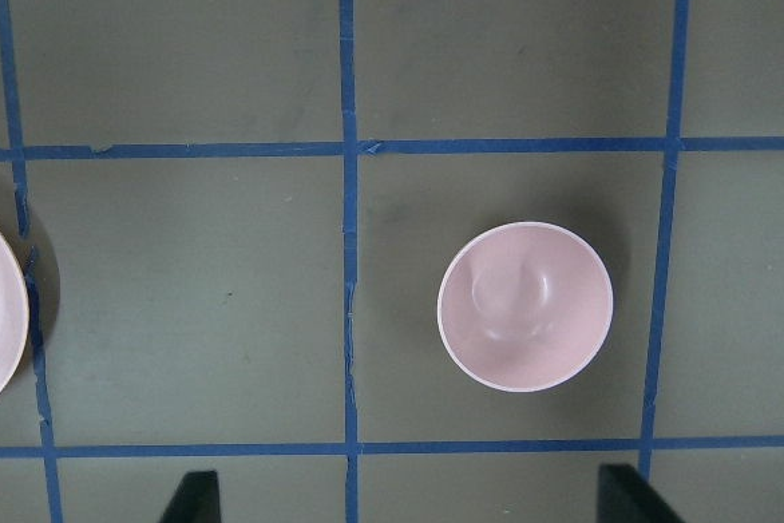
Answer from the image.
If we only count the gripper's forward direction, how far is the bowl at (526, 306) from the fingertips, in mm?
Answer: 311 millimetres
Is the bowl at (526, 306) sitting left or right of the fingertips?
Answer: Right
